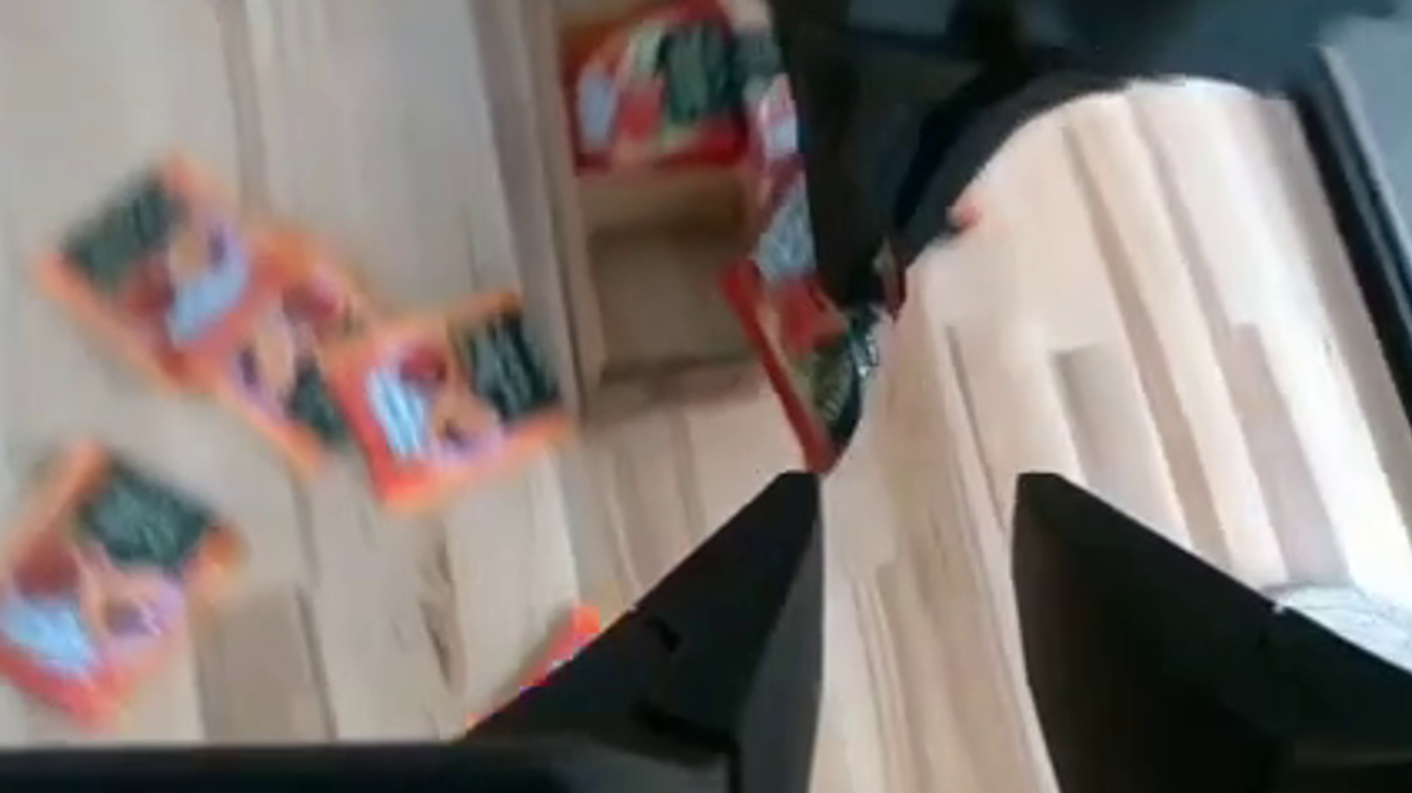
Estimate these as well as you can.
Query: Would the strawberry tea sachet located at (68, 621) go between two walls 9 centimetres apart?
Result: yes
Query: Need depth of the strawberry tea sachet located at (68, 621) from the camera. Round it. Spell it out.
Result: thirty-six centimetres
